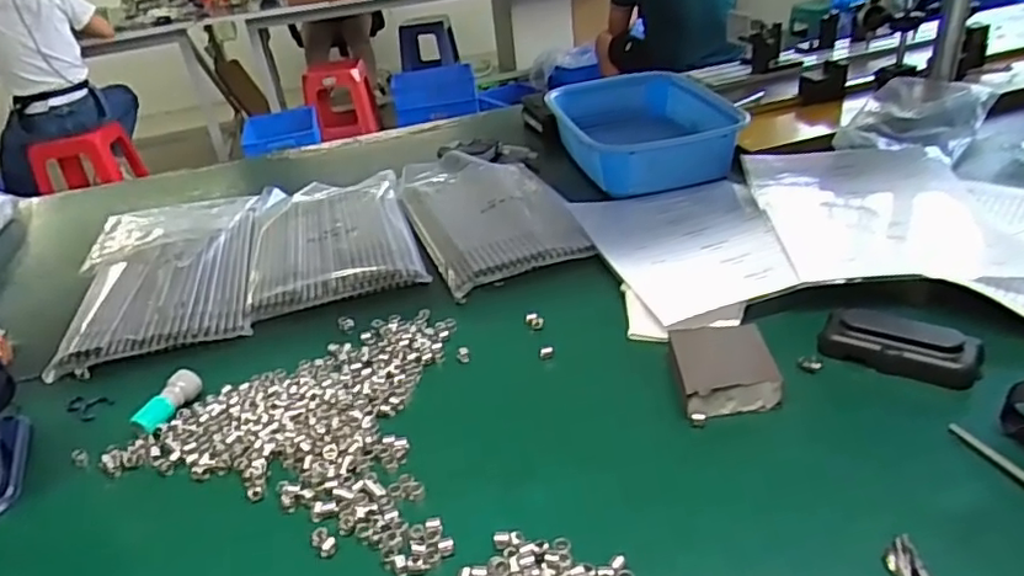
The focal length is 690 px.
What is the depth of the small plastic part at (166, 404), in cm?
56.3
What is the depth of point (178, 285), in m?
0.761
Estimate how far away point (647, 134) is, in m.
0.893
